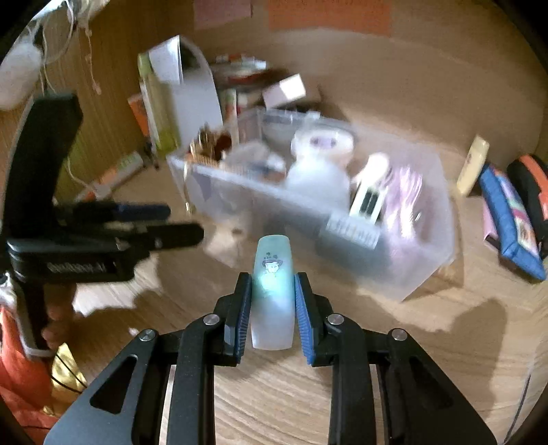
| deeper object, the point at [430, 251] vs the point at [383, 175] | The point at [383, 175]. |
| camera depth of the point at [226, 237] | 21.4cm. |
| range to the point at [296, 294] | 11.2cm. |
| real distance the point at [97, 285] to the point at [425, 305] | 33.9cm. |
